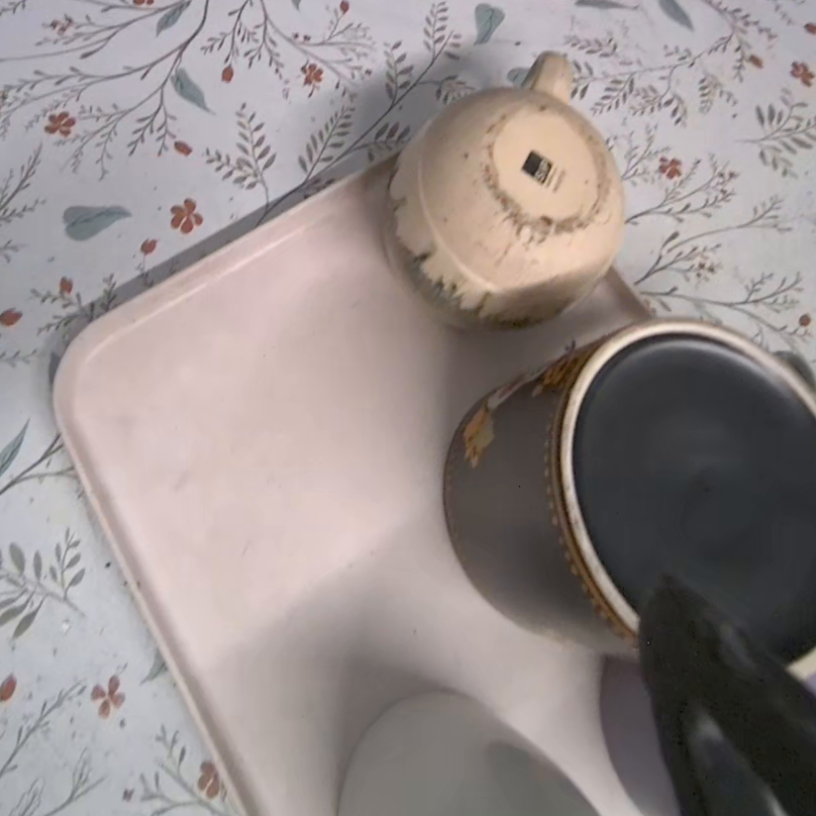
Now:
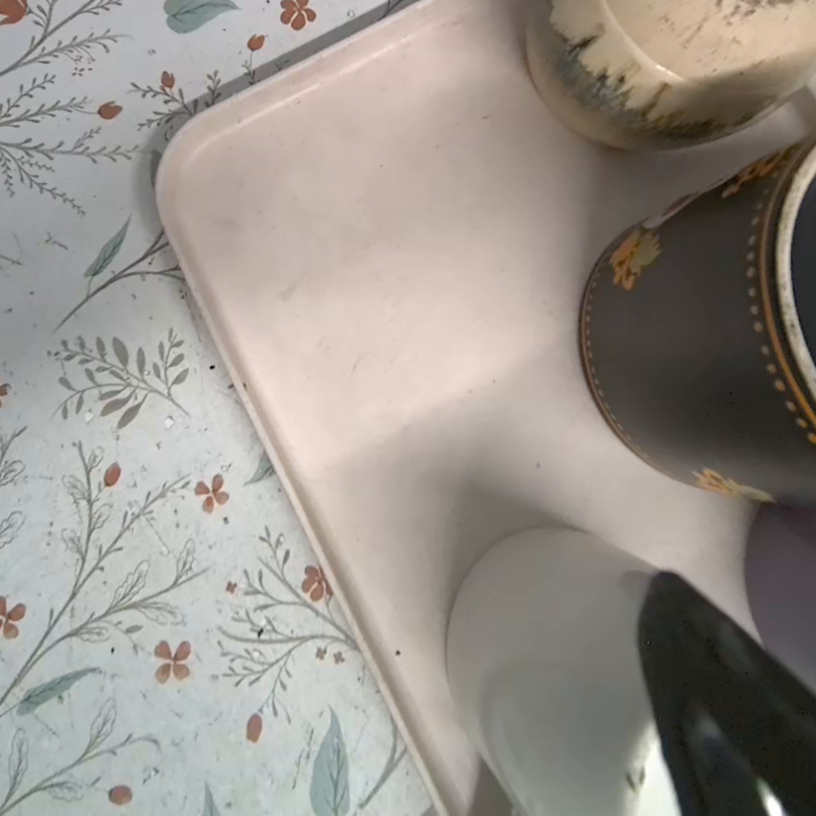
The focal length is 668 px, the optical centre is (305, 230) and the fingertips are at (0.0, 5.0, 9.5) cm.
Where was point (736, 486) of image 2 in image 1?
[574, 643]
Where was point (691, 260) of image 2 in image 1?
[514, 449]
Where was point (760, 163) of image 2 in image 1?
[555, 369]
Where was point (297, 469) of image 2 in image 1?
[190, 662]
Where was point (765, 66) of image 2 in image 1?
[560, 278]
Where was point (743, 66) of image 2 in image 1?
[543, 279]
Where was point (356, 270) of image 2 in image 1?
[243, 457]
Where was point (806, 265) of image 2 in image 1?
[585, 468]
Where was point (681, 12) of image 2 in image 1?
[491, 239]
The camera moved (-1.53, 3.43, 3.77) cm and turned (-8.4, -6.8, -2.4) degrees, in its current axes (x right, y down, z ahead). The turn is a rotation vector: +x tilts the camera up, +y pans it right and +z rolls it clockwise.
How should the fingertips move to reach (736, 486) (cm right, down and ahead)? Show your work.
Same point in image 1: (574, 643)
Lens distortion: small
Corrected for the turn = (574, 643) rotated by (8.4, 6.8, 2.4) degrees = (630, 547)
Shift in x = 630 − 736 = -106 px
Pixels from centre = 630 − 305 = 325 px
Depth = (focal length × move right − pixels from centre × move ahead) ÷ shift = (668 × (-1.53) − 325 × 3.77) ÷ (-106) = (-1022.04 − 1225.25) ÷ (-106) = -2247.29 ÷ (-106) = 21.2 cm
Right of the camera ≈ 13.7 cm
Down from the camera ≈ 7.6 cm
Offset = (right, down, depth) − fingertips = (13.7, 7.6, 21.2) − (0.0, 5.0, 9.5) = (13.7, 2.6, 11.7) cm
Between the fingers? no
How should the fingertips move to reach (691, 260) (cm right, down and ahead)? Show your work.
Same point in image 1: (514, 449)
Lens distortion: small
Corrected for the turn = (514, 449) rotated by (8.4, 6.8, 2.4) degrees = (587, 362)
Shift in x = 587 − 691 = -104 px
Pixels from centre = 587 − 305 = 282 px
Depth = (focal length × move right − pixels from centre × move ahead) ÷ shift = (668 × (-1.53) − 282 × 3.77) ÷ (-104) = (-1022.04 − 1063.14) ÷ (-104) = -2085.18 ÷ (-104) = 20.0 cm
Right of the camera = (x − centre x) × depth ÷ focal length = (691 − 305) × 20.0 ÷ 668 = 11.6 cm
Down from the camera = (y − centre y) × depth ÷ focal length = (260 − 230) × 20.0 ÷ 668 = 0.9 cm
Offset = (right, down, depth) − fingertips = (11.6, 0.9, 20.0) − (0.0, 5.0, 9.5) = (11.6, -4.1, 10.5) cm
Between the fingers? no
